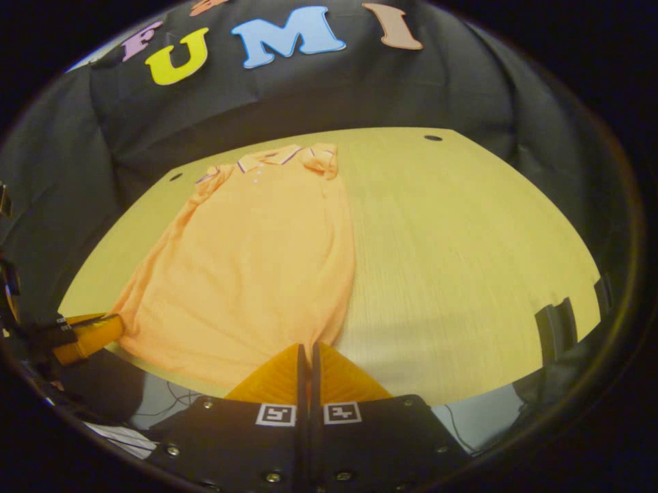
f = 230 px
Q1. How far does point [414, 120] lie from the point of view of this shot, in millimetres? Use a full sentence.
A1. From where the picture was taken, point [414, 120] is about 561 millimetres away.

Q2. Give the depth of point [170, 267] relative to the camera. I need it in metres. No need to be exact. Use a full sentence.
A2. The z-distance from the camera to point [170, 267] is 0.23 metres.

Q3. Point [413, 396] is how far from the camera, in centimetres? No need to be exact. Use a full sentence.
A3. Relative to the camera, point [413, 396] sits at a depth of 7 centimetres.

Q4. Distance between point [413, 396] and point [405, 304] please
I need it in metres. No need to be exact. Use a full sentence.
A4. A straight line from point [413, 396] to point [405, 304] would be 0.11 metres long.

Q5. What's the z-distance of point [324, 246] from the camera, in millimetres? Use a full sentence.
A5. Point [324, 246] sits 228 millimetres from the camera.

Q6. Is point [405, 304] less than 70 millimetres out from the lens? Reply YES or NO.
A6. NO

